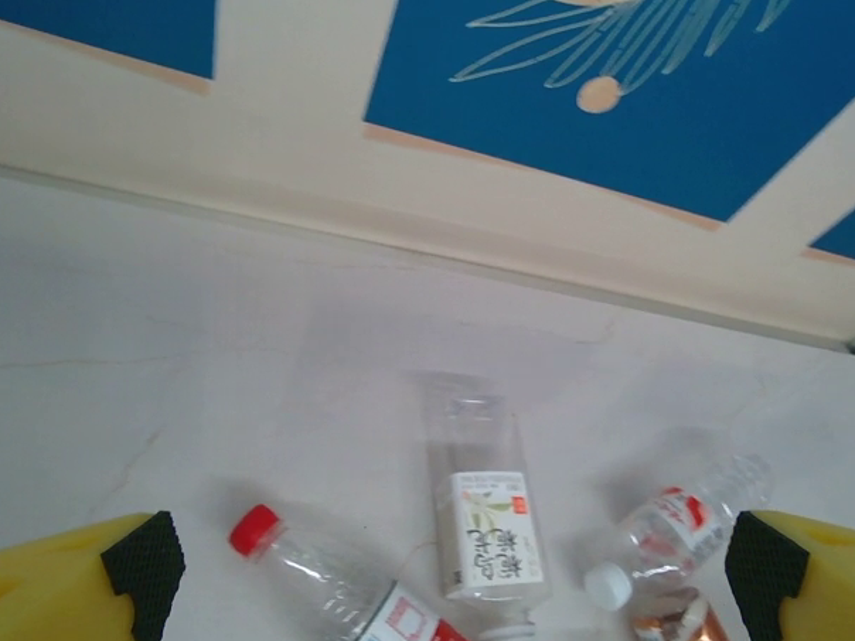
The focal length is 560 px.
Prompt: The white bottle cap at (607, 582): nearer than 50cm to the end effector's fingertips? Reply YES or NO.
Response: YES.

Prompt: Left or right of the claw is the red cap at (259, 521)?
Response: left

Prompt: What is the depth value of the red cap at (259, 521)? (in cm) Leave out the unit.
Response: 35.2

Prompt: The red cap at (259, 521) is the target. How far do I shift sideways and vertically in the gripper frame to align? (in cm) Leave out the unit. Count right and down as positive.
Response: [-11.8, 18.8]

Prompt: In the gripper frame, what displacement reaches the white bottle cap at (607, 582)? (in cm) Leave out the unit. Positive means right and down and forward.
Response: [12.0, 27.0, 22.0]

